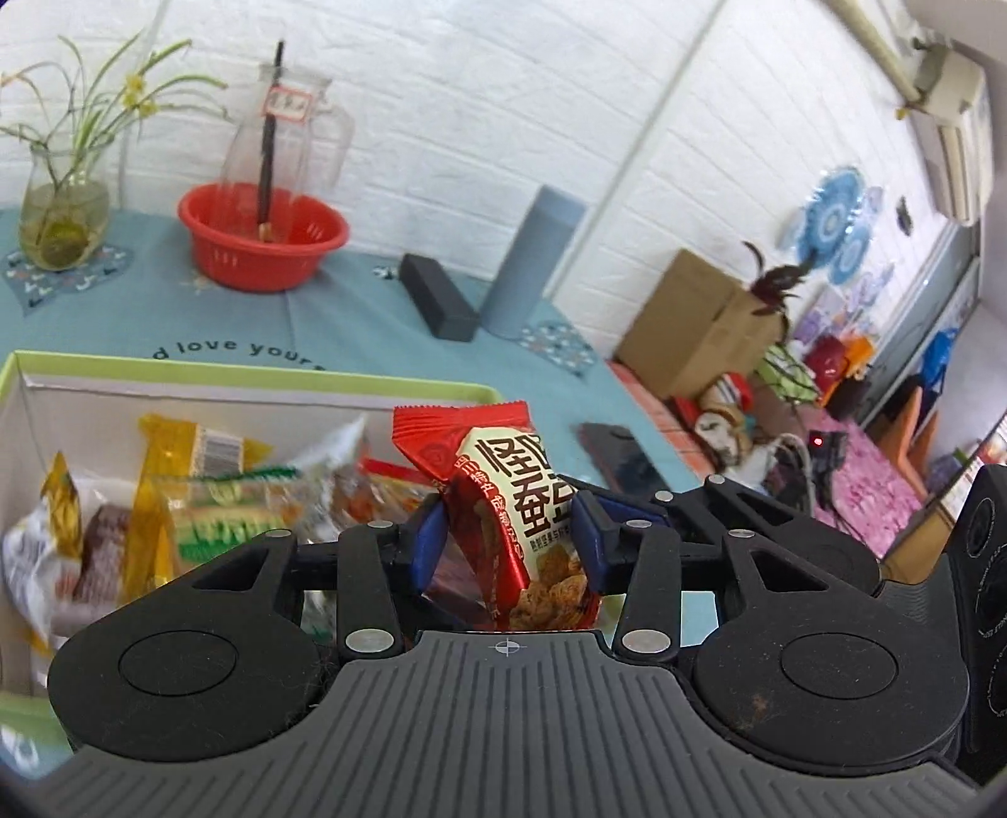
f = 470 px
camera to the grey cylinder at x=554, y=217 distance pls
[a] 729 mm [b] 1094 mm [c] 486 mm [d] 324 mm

[c]

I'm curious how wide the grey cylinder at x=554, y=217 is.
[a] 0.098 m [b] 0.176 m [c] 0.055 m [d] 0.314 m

[c]

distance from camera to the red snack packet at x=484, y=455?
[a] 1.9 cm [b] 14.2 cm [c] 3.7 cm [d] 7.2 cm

[b]

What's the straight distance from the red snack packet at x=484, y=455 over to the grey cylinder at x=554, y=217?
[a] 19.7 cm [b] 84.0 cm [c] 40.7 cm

[c]

